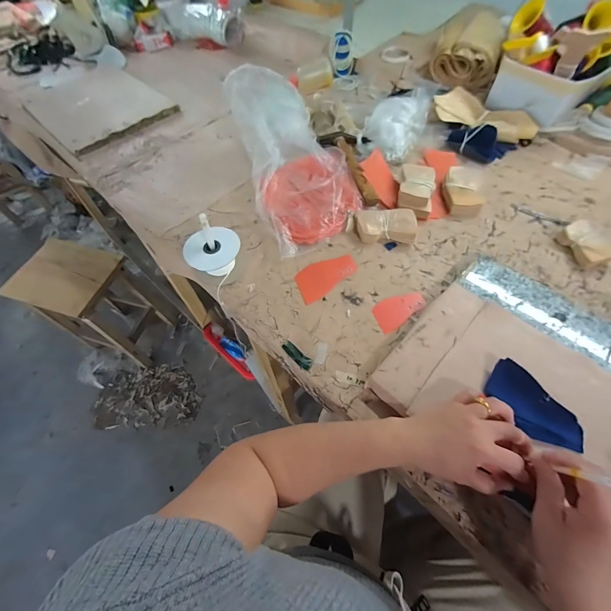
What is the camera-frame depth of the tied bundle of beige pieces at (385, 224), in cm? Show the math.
Edge pixels: (354, 227), (418, 227)
True size across the line of sight ≈ 11.7 cm
Size in the image = 418 - 354 = 64 px
Focal length ≈ 310 px
Depth = focal length · true size / size in the image = 310 · 11.7 / 64 = 56.7 cm
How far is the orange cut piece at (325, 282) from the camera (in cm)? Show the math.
Edge pixels: (298, 289), (354, 261)
True size across the line of sight ≈ 10.9 cm
Size in the image = √((354 - 298)² + (289 - 261)²) = 63 px
Depth = focal length · true size / size in the image = 310 · 10.9 / 63 = 53.6 cm
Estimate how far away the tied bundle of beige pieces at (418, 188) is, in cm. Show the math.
Edge pixels: (417, 164), (417, 218)
True size across the line of sight ≈ 10.6 cm
Size in the image = 218 - 164 = 54 px
Depth = focal length · true size / size in the image = 310 · 10.6 / 54 = 60.9 cm
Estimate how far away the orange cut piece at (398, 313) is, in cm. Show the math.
Edge pixels: (377, 323), (421, 294)
True size across the line of sight ≈ 8.4 cm
Size in the image = √((421 - 377)² + (323 - 294)²) = 53 px
Depth = focal length · true size / size in the image = 310 · 8.4 / 53 = 49.1 cm
